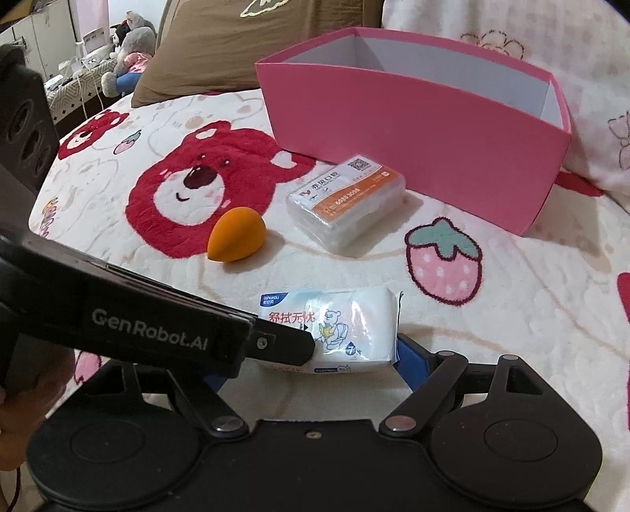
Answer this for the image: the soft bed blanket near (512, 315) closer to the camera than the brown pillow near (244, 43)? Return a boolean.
true
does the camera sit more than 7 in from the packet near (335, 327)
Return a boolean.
false
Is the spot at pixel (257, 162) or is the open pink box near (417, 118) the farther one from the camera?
the spot at pixel (257, 162)
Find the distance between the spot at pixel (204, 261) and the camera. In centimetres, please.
23.2 cm
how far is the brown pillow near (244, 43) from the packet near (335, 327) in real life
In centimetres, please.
54.4 cm
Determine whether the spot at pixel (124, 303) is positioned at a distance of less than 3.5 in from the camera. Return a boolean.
true
